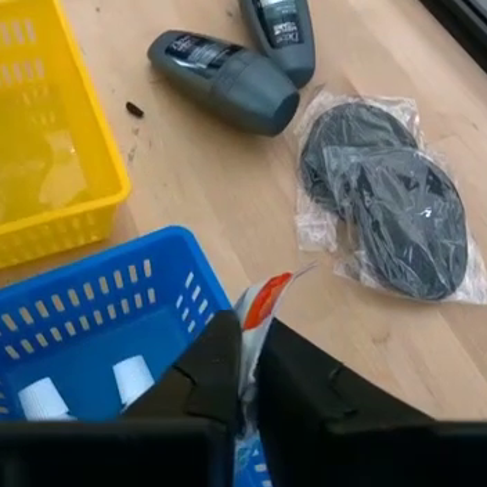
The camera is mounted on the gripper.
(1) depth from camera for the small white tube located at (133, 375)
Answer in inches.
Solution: 7.9 in
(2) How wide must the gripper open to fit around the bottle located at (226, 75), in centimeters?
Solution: 4.1 cm
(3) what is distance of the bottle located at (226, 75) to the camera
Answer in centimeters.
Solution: 26.6 cm
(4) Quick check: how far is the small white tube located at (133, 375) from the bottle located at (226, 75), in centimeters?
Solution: 17.9 cm
